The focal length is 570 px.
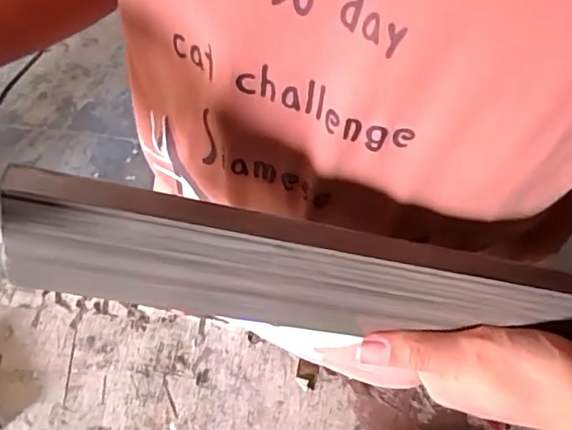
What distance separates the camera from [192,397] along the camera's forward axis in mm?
560

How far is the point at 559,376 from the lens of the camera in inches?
10.56

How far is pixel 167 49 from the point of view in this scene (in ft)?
0.927

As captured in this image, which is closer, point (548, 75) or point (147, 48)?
point (548, 75)

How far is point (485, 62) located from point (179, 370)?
1.518 feet

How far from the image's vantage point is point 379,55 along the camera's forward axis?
0.689 ft

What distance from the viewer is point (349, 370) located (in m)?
0.533

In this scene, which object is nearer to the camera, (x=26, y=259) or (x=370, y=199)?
(x=26, y=259)

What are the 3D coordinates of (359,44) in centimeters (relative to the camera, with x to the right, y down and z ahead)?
(2.8, -6.5, 21.2)

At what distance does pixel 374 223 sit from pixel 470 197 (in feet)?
0.180

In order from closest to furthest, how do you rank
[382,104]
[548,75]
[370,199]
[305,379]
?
[548,75] < [382,104] < [370,199] < [305,379]

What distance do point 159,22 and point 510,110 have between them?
16.6 cm

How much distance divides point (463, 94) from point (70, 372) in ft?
1.656

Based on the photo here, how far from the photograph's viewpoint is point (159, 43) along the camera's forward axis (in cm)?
28.6

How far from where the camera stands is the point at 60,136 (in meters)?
1.728

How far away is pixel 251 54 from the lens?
24.2 cm

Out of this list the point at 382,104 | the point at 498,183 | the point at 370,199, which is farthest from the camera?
the point at 370,199

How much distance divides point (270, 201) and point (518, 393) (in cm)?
15.7

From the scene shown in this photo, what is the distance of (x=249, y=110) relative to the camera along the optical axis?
26.8 centimetres

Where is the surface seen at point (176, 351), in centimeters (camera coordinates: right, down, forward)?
(-10.9, 13.6, 57.9)

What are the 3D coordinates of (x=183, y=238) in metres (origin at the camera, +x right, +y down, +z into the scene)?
(-0.043, 0.009, 0.242)

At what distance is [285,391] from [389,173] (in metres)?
0.357

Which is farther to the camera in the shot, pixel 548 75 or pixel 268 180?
pixel 268 180
